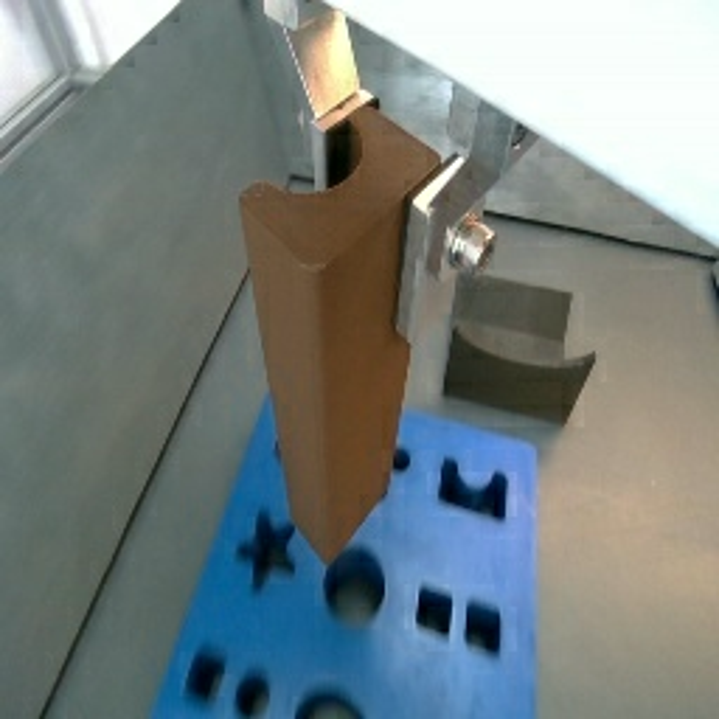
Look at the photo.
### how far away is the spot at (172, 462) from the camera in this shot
412 millimeters

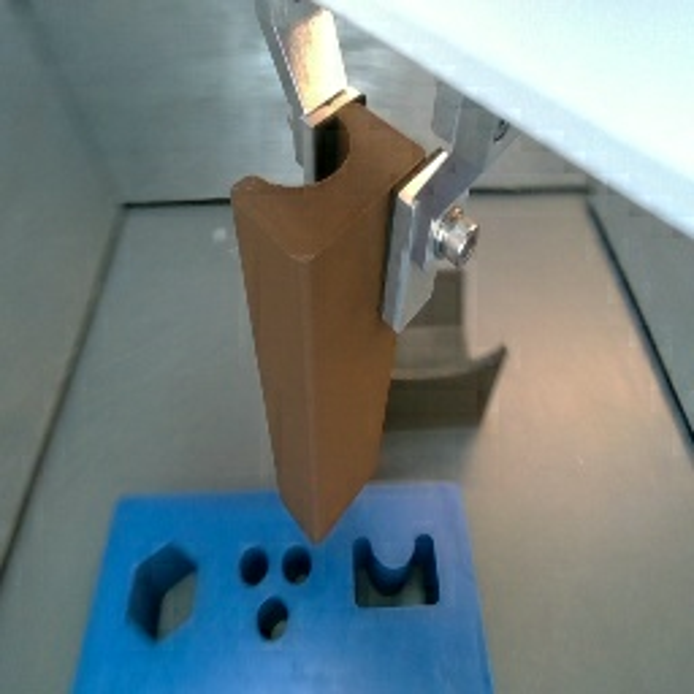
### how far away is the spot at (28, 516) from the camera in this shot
326 millimeters

